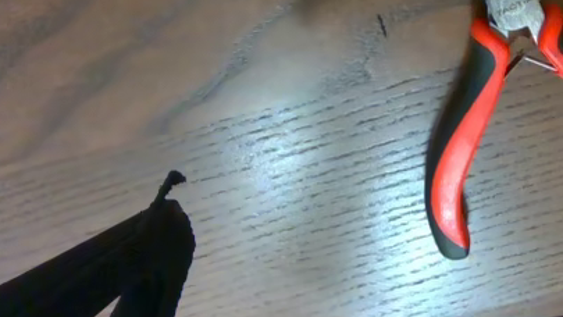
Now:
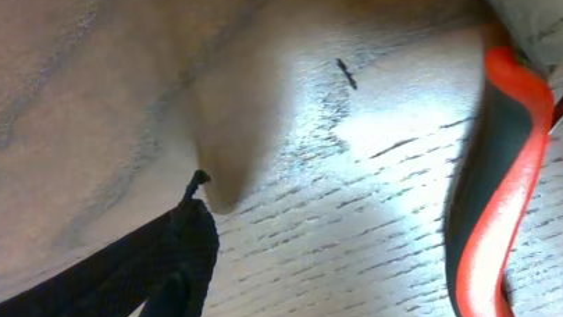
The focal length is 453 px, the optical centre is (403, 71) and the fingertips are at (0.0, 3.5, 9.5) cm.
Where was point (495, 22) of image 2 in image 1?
[480, 2]
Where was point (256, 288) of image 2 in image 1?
[283, 186]
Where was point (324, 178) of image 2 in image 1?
[352, 101]
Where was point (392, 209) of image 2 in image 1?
[393, 131]
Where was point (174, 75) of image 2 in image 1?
[270, 12]
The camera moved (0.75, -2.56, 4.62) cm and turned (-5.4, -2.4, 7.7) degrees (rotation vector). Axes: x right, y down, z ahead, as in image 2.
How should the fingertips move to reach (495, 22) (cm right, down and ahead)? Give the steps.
Match in image 1: (480, 2)
Lens distortion: small
Without the rotation = (480, 2) rotated by (5.4, 2.4, -7.7) degrees = (488, -54)
Shift in y = -54 − 22 = -76 px
Pixels from centre = -54 − 71 = -125 px
Depth = (focal length × move down − pixels from centre × move ahead) / shift = (453 × (-2.56) − (-125) × 4.62) / (-76) = (-1159.68 − (-577.5)) / (-76) = -582.18 / (-76) = 7.7 cm
Right of the camera = (x − centre x) × depth / focal length = (495 − 403) × 7.7 / 453 = 1.6 cm
Down from the camera = (y − centre y) × depth / focal length = (22 − 71) × 7.7 / 453 = -0.8 cm
From the fingertips = (right, down, depth) − fingertips = (1.6, -0.8, 7.7) − (0.0, 3.5, 9.5) = (1.6, -4.3, -1.8) cm
Between the fingers? no
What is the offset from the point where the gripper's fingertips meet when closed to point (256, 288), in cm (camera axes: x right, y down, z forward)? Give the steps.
Match in image 1: (283, 186)
Lens distortion: small
Without the rotation = (283, 186) rotated by (5.4, 2.4, -7.7) degrees = (318, 154)
Shift in y = 154 − 288 = -134 px
Pixels from centre = 154 − 71 = 83 px
Depth = (focal length × move down − pixels from centre × move ahead) / shift = (453 × (-2.56) − 83 × 4.62) / (-134) = (-1159.68 − 383.46) / (-134) = -1543.14 / (-134) = 11.5 cm
Right of the camera = (x − centre x) × depth / focal length = (256 − 403) × 11.5 / 453 = -3.7 cm
Down from the camera = (y − centre y) × depth / focal length = (288 − 71) × 11.5 / 453 = 5.5 cm
From the fingertips = (right, down, depth) − fingertips = (-3.7, 5.5, 11.5) − (0.0, 3.5, 9.5) = (-3.7, 2.0, 2.0) cm
Between the fingers? no
